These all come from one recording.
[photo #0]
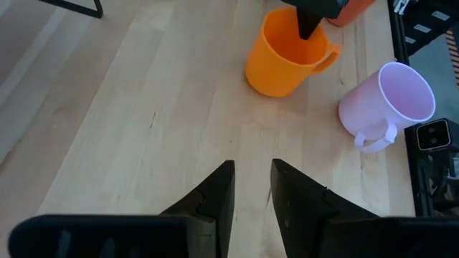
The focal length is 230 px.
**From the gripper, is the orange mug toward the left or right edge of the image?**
right

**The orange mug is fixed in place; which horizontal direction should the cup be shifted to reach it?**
left

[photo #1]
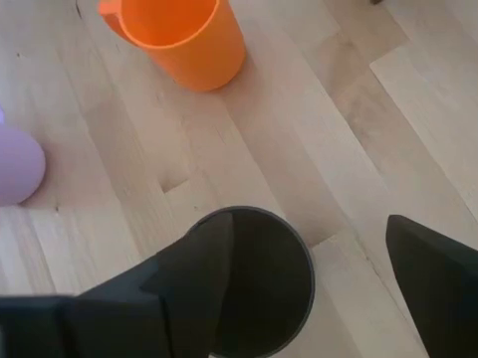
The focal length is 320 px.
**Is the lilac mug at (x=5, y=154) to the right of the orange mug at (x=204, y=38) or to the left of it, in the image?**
left

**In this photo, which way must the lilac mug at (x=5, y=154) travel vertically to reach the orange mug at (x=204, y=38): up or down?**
up

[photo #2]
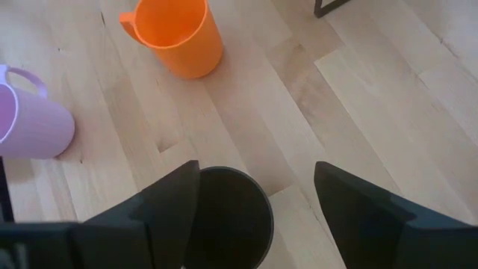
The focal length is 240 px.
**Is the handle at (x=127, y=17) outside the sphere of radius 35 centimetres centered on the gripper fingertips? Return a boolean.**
false

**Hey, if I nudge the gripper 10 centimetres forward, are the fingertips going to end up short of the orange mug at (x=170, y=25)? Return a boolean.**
true

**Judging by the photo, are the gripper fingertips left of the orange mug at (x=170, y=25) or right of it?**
right

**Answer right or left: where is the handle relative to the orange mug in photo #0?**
right

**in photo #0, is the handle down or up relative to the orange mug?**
down

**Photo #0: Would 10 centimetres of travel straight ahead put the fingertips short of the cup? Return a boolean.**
true

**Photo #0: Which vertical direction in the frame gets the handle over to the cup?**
up

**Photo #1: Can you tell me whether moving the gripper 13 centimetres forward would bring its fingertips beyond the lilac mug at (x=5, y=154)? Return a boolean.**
false

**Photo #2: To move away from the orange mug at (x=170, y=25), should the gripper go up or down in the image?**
down

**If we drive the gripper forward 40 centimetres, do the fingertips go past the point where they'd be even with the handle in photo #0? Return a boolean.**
true

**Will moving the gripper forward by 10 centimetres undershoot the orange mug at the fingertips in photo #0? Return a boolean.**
true

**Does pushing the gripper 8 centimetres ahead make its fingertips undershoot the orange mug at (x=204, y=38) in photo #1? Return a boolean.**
true

